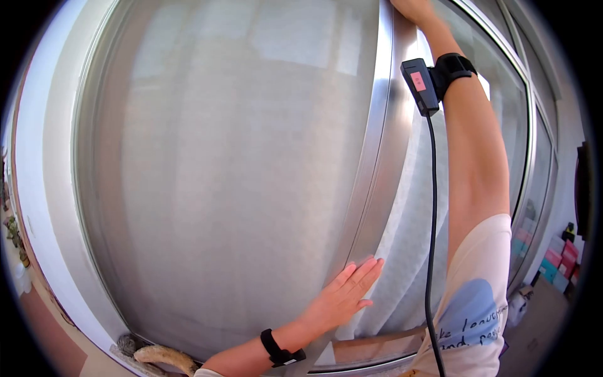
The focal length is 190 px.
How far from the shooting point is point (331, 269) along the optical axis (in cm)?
29.2

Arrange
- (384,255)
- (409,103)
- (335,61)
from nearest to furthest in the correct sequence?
(409,103)
(335,61)
(384,255)

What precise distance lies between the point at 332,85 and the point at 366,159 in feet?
0.754

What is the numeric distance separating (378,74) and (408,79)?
51 millimetres

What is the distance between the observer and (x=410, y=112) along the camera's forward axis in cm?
22.3

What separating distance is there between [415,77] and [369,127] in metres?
0.094

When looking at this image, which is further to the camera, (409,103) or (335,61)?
(335,61)

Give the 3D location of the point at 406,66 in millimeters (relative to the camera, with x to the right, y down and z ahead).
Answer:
(131, -147, 166)

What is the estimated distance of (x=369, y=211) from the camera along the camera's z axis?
262mm

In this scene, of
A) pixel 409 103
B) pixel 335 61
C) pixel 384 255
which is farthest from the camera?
pixel 384 255

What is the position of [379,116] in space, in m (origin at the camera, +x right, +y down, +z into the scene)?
(0.112, -0.098, 0.228)

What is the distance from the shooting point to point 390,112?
0.225 m

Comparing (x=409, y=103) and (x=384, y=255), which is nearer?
(x=409, y=103)

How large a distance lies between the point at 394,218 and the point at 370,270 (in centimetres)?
23.1

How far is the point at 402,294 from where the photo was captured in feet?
1.881

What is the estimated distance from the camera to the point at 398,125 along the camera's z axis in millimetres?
229

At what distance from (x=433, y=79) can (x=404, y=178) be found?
31.4 centimetres

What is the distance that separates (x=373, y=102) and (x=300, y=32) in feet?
0.905

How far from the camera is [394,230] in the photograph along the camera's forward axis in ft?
1.561

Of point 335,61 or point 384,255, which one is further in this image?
point 384,255

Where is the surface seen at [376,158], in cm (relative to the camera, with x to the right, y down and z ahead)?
(10.8, -4.3, 24.3)

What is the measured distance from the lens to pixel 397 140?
0.235 meters

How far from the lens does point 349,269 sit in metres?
0.280
